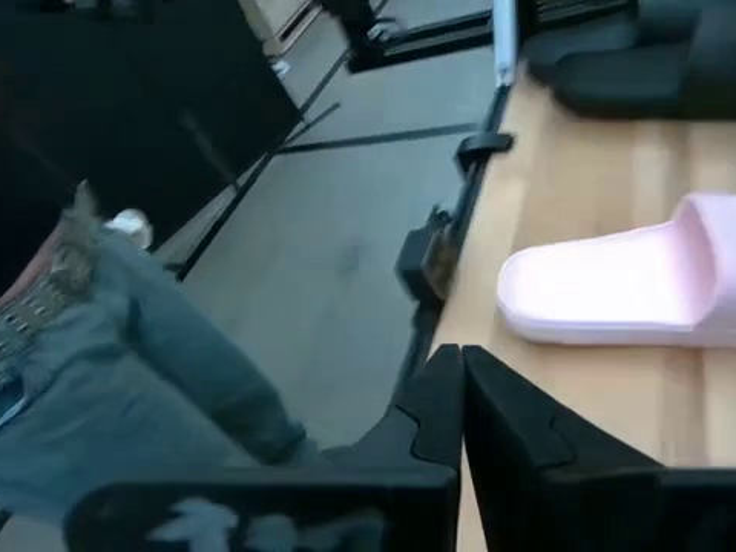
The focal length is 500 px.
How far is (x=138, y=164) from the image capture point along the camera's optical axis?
1.975 meters

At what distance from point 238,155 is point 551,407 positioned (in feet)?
7.734

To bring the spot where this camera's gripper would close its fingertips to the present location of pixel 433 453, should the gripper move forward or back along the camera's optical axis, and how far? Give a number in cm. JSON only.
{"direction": "back", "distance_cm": 4.8}

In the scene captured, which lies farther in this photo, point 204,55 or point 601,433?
point 204,55

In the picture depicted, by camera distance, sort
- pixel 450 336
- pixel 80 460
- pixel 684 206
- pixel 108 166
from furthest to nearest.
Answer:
pixel 108 166 > pixel 80 460 > pixel 450 336 > pixel 684 206

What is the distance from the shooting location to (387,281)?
5.233 ft

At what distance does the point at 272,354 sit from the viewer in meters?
1.577

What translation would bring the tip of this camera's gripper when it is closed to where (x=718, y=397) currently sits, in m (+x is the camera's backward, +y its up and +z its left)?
(-0.166, -0.053, -0.188)

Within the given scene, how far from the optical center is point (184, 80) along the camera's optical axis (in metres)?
2.055

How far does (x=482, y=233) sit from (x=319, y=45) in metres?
3.144

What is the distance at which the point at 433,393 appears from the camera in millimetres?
78

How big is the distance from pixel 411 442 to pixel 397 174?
195.0cm

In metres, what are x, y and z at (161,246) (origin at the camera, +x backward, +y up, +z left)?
(-2.252, 0.131, 0.900)

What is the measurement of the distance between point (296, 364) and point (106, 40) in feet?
4.429

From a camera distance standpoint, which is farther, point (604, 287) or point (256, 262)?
point (256, 262)

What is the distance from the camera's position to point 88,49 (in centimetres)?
178.8

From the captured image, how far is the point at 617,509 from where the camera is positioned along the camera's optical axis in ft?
0.127

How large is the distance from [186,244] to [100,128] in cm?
54.9

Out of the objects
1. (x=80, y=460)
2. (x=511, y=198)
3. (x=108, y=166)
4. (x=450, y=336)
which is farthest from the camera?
(x=108, y=166)

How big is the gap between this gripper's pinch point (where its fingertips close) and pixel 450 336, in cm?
28.1

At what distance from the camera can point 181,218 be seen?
213.4cm

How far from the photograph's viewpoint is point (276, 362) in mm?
1551

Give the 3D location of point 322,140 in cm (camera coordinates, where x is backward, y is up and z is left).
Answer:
(-237.2, 64.3, 20.8)

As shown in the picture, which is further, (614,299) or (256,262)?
(256,262)

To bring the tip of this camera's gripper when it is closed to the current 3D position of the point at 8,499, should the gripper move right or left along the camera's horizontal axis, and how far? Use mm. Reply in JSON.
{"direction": "left", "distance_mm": 393}

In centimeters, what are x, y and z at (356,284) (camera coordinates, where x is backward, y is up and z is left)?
(-163.8, -2.8, 3.3)

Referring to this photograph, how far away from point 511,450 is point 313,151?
2.370 m
